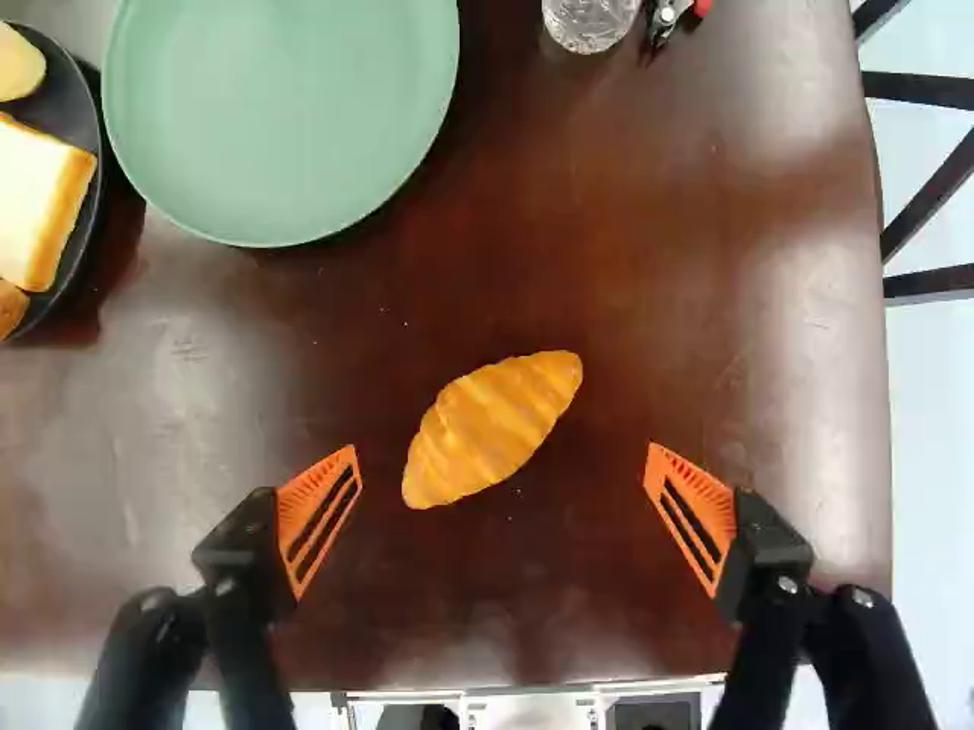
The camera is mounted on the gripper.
Q: Which way should the green plate at [268, 120] slide to get farther from the centre of the photo, left or right?
A: Left.
Q: If this photo were rotated 90 degrees counterclockwise, would the green plate at [268, 120] end up nearer the bottom or top?
A: Bottom.
